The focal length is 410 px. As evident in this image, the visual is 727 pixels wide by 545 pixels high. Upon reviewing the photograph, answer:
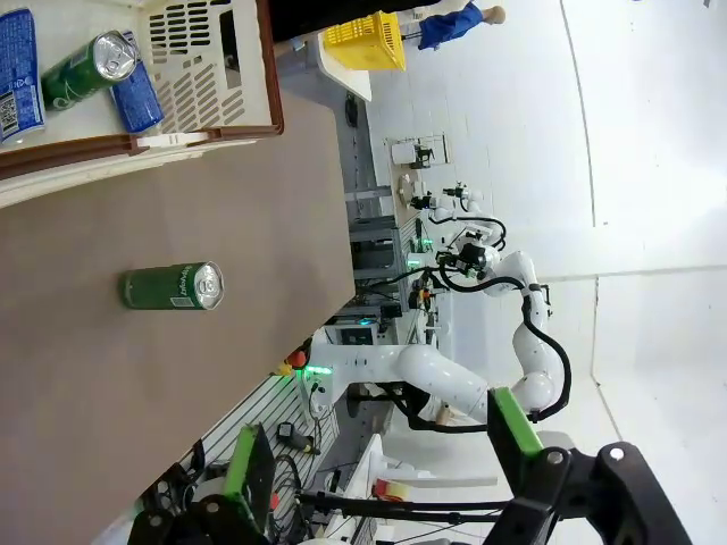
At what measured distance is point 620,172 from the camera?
146.53 inches

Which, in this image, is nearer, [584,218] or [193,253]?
[193,253]

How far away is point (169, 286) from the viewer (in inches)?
16.14

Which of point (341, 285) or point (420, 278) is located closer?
point (341, 285)

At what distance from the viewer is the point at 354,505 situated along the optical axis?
2.946 ft

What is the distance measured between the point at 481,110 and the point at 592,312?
2616 millimetres

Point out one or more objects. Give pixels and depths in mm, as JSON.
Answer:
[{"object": "blue can", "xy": [138, 95], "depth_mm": 398}, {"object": "green can", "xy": [85, 68], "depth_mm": 259}, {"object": "basket", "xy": [206, 68], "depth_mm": 436}]

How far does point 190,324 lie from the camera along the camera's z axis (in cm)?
56.7

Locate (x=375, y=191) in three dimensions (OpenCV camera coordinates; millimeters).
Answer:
(24, -743, 2877)

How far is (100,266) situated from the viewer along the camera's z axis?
407mm

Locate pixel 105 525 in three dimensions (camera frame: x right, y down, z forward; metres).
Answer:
(-0.325, 0.280, 0.367)

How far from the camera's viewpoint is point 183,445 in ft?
1.74

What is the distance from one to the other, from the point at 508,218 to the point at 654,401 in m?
2.59

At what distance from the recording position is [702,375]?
11.661 feet

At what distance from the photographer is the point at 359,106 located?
4.30m

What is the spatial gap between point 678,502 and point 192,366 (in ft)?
11.01

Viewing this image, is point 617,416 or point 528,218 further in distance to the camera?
point 528,218

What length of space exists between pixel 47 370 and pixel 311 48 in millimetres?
1098
